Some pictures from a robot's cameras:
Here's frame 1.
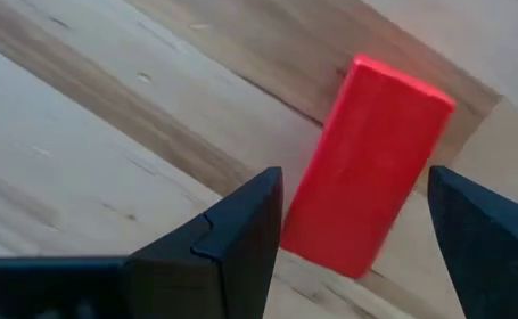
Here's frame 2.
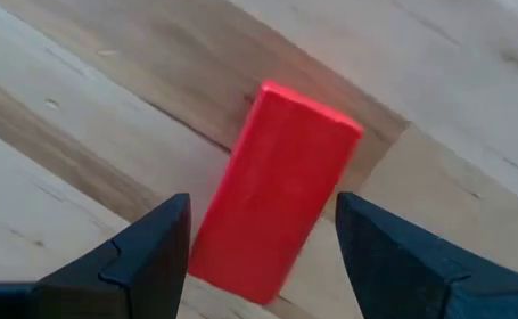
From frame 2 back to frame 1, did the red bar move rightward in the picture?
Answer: yes
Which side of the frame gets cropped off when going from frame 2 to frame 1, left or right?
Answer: right
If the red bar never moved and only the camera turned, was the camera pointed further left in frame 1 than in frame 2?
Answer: yes
